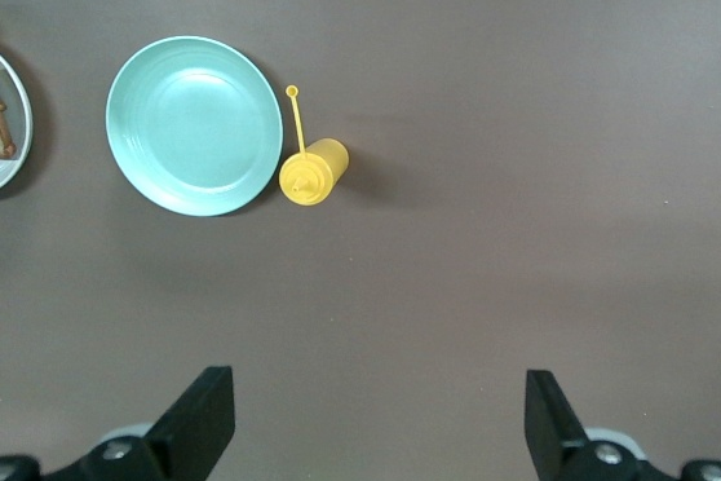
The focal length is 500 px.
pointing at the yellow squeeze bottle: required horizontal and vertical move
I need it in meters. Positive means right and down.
(-0.077, -0.052)
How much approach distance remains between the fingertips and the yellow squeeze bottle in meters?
0.275
